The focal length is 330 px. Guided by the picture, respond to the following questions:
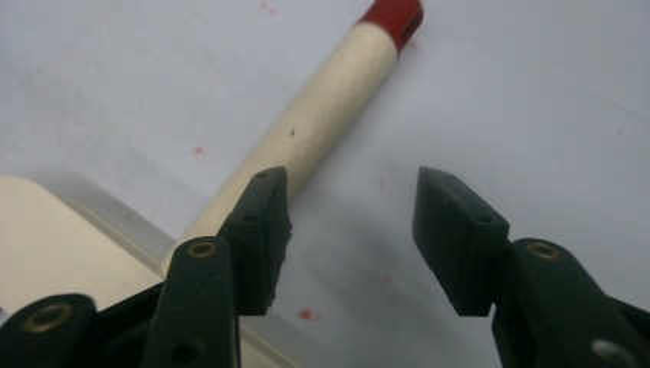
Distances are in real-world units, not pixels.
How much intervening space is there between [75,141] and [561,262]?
0.164m

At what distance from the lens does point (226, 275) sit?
61 millimetres

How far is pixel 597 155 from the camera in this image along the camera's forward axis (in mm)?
137

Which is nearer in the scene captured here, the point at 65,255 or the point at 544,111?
the point at 65,255

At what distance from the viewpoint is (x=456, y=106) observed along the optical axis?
0.143m

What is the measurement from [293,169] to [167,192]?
0.160 ft

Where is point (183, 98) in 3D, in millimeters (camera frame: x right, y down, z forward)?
(-60, -36, 141)

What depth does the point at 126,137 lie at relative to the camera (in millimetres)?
134

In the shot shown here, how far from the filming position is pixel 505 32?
0.159 m

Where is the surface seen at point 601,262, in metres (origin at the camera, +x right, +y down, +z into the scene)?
(0.103, 0.029, 0.122)

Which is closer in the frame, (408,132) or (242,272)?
(242,272)

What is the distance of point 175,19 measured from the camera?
0.157m

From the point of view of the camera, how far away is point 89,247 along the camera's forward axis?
0.117 m

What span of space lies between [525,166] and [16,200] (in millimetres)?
196

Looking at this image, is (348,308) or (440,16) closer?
(348,308)

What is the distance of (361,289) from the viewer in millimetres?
116

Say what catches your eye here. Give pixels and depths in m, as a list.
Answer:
- handle [322, 115]: 0.127 m

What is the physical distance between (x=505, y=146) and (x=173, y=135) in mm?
136
